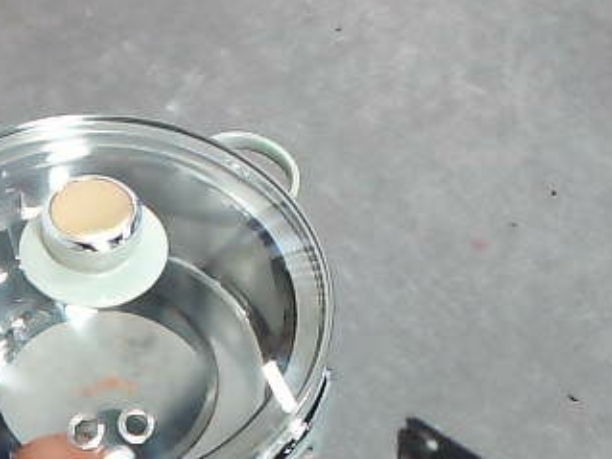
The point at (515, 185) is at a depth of 0.716 metres.
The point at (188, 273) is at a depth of 0.547 metres.
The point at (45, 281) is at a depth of 0.387 metres.
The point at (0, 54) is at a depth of 0.733 metres.
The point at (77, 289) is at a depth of 0.385 metres.
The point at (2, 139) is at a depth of 0.476 metres.
